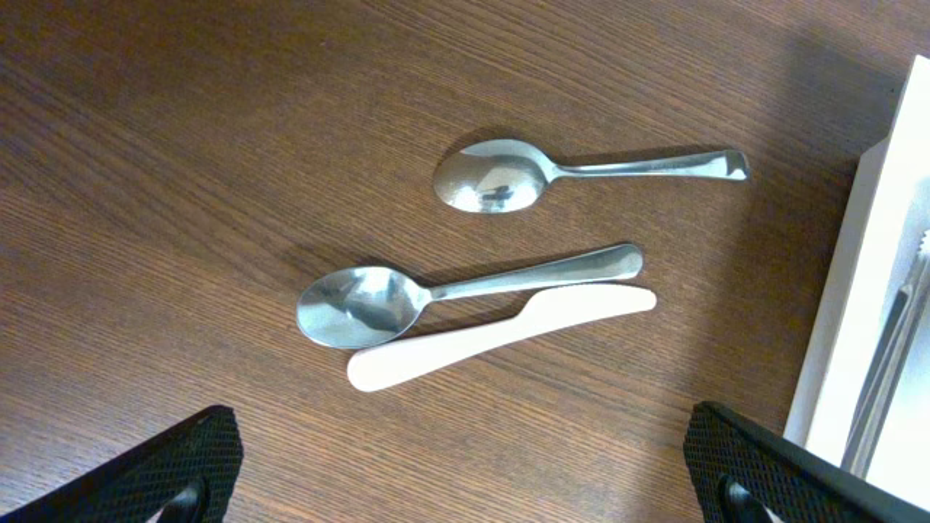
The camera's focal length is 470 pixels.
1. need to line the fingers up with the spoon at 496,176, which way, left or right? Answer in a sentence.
From the hand's current position, the spoon at 496,176 is to the right.
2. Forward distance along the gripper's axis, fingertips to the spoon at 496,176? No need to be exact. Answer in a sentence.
In the gripper's forward direction, the gap from the tips to the spoon at 496,176 measures 0.19 m.
